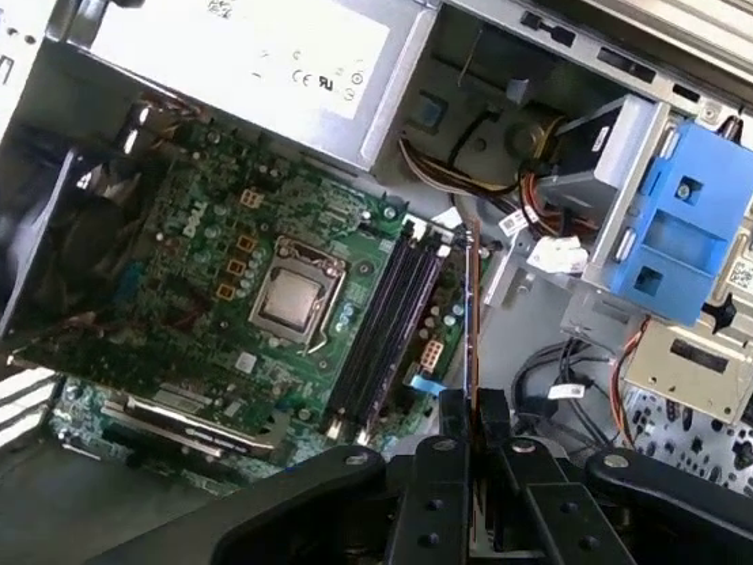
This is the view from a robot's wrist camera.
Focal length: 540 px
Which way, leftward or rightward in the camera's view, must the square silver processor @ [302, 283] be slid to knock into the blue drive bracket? rightward
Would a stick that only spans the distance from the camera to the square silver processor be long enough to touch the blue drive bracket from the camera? yes
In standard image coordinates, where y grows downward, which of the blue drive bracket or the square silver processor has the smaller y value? the blue drive bracket
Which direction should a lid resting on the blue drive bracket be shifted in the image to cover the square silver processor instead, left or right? left
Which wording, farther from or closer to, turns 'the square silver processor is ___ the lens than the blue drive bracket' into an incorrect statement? closer to
